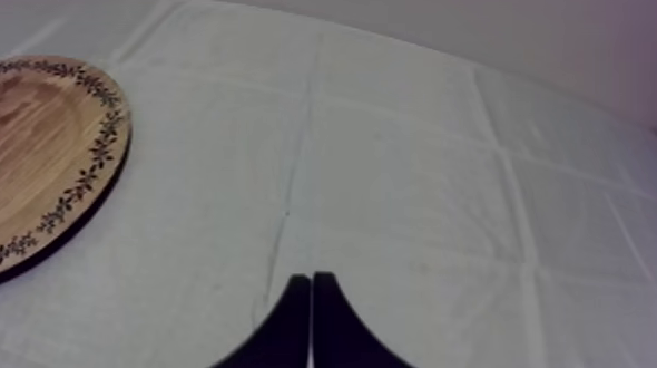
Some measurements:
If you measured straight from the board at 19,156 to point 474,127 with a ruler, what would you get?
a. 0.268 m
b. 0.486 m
b.

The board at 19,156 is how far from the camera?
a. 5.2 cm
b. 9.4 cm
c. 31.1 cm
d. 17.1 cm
c.

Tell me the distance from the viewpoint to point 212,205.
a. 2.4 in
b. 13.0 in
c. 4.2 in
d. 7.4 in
b.

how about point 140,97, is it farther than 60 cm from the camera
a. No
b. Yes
a.

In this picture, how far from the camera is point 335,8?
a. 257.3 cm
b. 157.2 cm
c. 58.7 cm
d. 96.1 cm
c.

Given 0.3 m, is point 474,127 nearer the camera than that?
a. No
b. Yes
a.

